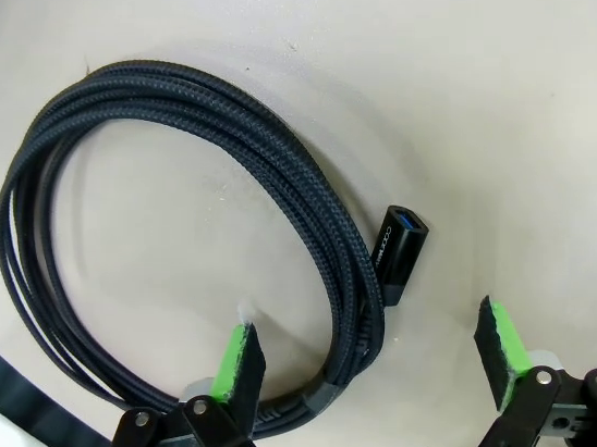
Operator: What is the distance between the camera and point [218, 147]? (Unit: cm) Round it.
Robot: 13 cm.
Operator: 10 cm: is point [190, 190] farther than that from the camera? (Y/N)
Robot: Y.
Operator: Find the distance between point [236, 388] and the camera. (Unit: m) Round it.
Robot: 0.11 m.
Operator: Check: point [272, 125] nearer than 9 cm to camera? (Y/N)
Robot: N.
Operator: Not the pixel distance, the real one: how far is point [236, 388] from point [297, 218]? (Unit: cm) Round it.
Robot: 6 cm.
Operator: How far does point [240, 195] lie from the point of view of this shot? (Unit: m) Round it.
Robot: 0.13 m.
